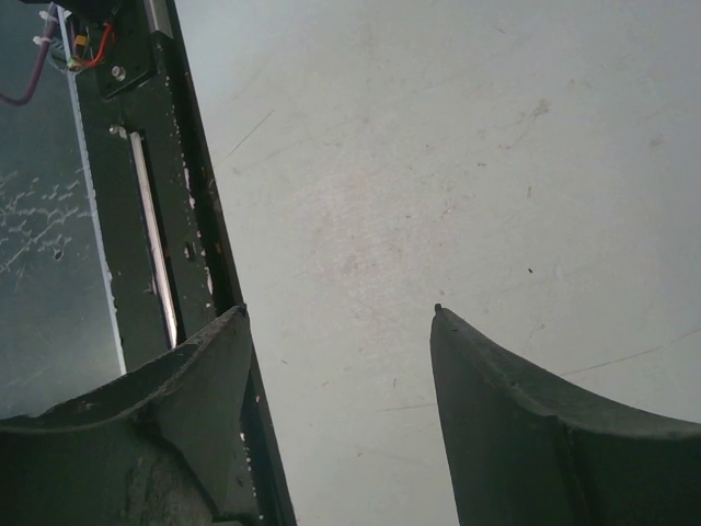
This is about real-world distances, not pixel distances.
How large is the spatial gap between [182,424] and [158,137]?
42.1 cm

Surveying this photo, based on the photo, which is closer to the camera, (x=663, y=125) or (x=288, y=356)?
(x=663, y=125)

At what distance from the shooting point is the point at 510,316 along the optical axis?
0.32 metres

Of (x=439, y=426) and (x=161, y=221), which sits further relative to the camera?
(x=161, y=221)

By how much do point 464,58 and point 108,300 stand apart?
1.286 ft

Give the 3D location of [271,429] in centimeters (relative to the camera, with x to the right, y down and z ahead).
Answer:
(-6.7, 13.9, 39.5)

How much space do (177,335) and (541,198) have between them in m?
0.33

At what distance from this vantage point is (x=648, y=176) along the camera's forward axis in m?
0.29

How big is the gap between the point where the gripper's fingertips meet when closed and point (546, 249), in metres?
0.21

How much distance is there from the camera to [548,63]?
314mm

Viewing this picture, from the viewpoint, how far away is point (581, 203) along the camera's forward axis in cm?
30.4

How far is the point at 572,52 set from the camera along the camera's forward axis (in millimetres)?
308

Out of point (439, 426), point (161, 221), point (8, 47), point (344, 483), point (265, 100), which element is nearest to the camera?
point (439, 426)

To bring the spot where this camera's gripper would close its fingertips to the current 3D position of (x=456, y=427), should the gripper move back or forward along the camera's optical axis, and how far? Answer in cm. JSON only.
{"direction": "back", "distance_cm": 3.4}

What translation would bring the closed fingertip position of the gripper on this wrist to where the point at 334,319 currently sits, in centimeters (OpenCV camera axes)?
(-0.9, 2.7, 22.2)

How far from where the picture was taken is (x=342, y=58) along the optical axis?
0.38 m

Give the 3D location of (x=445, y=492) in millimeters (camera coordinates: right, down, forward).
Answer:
(67, 163, 334)

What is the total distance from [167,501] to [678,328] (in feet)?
1.00

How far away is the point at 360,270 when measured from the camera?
1.195 feet

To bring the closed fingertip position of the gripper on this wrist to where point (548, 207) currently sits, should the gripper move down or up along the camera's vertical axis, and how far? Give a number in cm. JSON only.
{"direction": "up", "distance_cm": 5.3}

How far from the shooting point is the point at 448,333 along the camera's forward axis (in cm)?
12.4

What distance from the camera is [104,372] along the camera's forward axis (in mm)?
466

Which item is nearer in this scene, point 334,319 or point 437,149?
point 437,149

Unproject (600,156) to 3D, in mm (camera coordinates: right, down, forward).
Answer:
(159, -68, 301)

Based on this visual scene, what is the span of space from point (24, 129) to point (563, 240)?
0.57 metres

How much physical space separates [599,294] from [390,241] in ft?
0.47

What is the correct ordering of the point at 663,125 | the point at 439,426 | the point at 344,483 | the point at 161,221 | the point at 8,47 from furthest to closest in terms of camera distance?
the point at 8,47 → the point at 161,221 → the point at 344,483 → the point at 439,426 → the point at 663,125
